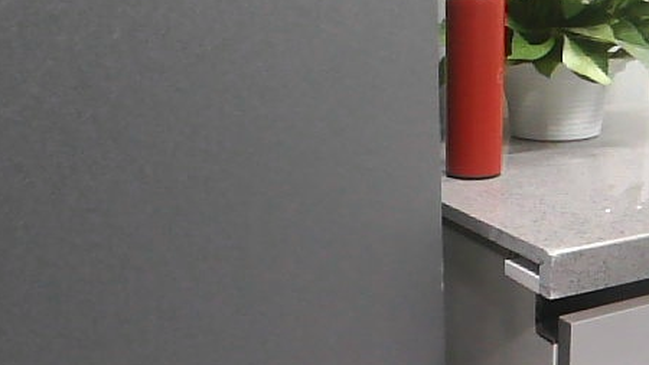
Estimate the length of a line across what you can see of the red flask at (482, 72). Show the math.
True size ≈ 6.6 cm
Opposite edges: (447, 72), (504, 72)
Size in the image = 504 − 447 = 57 px
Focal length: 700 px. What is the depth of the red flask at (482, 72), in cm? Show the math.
Depth = focal length × true size ÷ size in the image = 700 × 6.6 ÷ 57 = 81.1 cm
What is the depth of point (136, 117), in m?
0.426
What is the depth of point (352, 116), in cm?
51.9
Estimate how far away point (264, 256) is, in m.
0.510
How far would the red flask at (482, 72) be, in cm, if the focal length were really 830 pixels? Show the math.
Depth = focal length × true size ÷ size in the image = 830 × 6.6 ÷ 57 = 96.1 cm
